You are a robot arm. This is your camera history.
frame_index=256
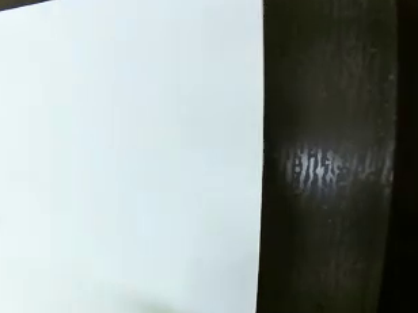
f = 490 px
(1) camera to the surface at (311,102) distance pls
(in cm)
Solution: 16.5 cm from the camera.
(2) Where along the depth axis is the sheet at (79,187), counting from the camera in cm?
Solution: The sheet at (79,187) sits about 19.5 cm away.
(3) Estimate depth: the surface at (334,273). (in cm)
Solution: It's about 16.7 cm away.
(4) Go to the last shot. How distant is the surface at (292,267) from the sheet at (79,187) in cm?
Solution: It's about 9.1 cm.
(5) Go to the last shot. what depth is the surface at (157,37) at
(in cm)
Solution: That's 18.0 cm.
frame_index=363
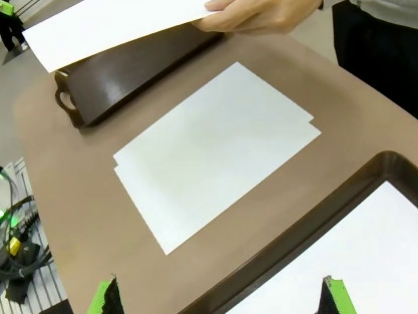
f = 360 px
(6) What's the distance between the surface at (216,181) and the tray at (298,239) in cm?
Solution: Estimated: 16.4 cm.
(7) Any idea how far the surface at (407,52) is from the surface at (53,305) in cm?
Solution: Straight line: 90.5 cm.
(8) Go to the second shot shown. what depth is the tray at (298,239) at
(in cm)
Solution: It's 44.3 cm away.
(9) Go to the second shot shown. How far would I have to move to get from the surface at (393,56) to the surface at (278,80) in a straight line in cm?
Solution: Looks like 27.3 cm.
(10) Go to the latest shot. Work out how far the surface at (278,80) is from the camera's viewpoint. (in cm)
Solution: It's 62.7 cm away.
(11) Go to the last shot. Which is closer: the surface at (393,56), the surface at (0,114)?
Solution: The surface at (393,56) is closest.
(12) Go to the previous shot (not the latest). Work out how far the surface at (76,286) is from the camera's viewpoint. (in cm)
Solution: Estimated at 20.0 cm.
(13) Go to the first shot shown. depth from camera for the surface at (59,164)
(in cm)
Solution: Its depth is about 19.7 cm.
